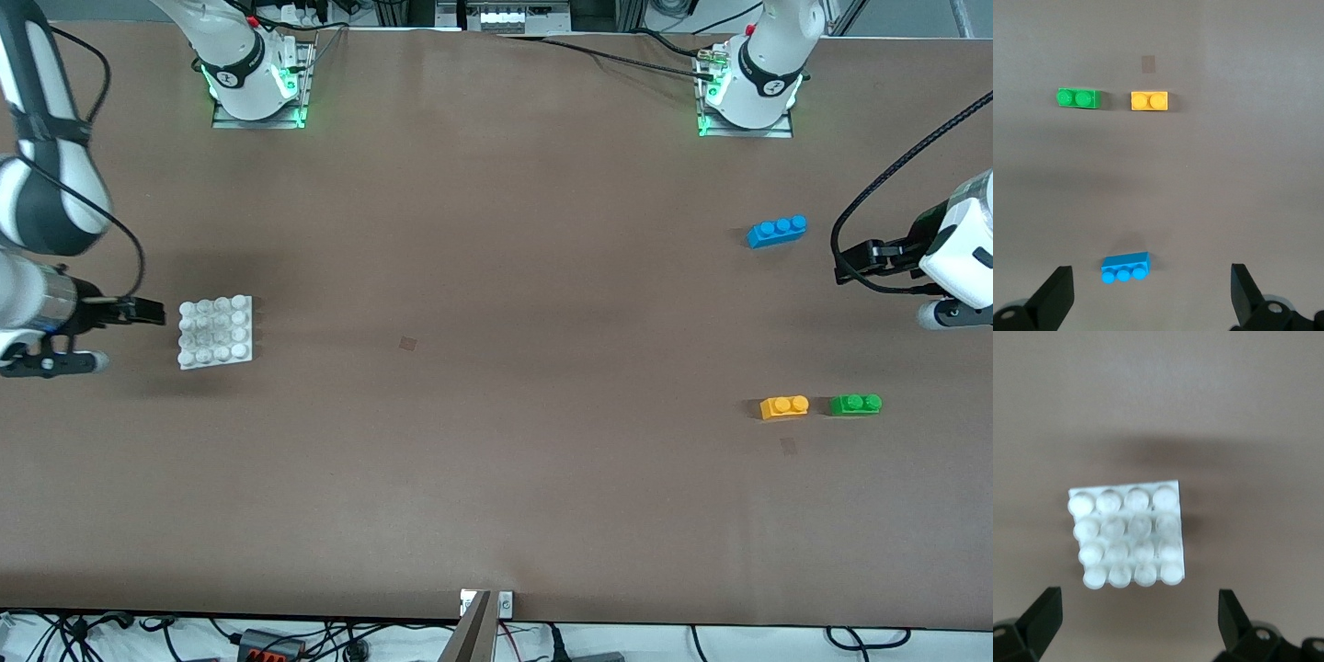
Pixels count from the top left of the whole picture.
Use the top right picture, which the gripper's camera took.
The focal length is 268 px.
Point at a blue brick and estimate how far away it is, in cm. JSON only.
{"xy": [1125, 267], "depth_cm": 54.1}
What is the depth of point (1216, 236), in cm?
56.4
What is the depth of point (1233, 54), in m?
0.475
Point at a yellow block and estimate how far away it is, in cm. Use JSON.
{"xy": [1149, 100], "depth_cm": 45.9}
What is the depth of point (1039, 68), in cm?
48.2
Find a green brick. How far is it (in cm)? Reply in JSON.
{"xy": [1078, 98], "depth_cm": 44.1}
